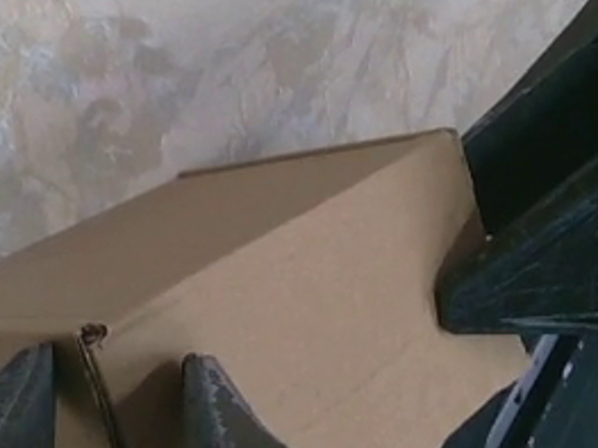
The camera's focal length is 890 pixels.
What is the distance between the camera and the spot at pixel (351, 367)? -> Roughly 0.179 m.
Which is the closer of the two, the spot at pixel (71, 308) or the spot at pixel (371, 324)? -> The spot at pixel (71, 308).
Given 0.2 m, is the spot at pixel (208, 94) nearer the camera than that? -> No.
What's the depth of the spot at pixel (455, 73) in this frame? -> Roughly 0.385 m.
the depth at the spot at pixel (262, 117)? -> Roughly 0.305 m.
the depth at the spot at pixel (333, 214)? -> Roughly 0.180 m.
